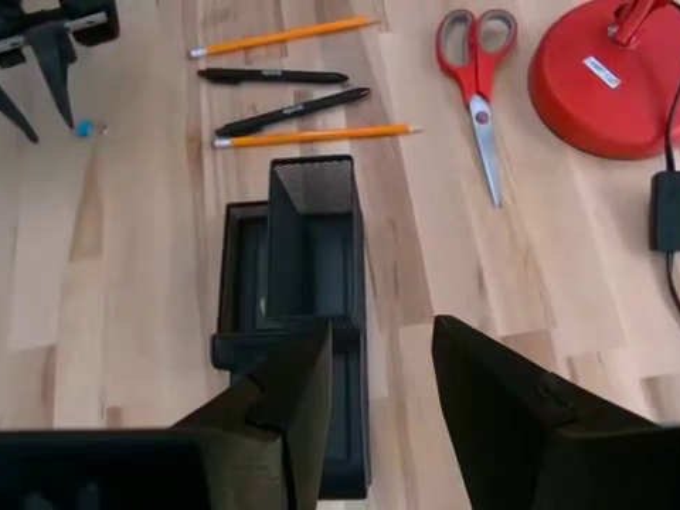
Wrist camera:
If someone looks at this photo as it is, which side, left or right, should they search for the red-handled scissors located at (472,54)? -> right
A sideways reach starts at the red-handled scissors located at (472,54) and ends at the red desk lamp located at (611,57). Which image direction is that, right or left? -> right
